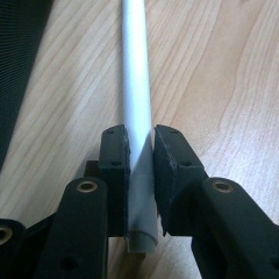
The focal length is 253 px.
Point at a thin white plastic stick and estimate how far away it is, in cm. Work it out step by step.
Pixel: (135, 87)
Endpoints: (126, 127), (152, 126)
Size in the image = sqrt((152 - 126)**2 + (127 - 126)**2) = 26 px
True size ~ 1.0 cm
Distance = focal length * true size / size in the image = 253 * 1.0 / 26 = 9.7 cm
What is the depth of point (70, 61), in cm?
13.6
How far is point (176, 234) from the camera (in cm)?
8.2
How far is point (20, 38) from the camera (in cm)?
11.8
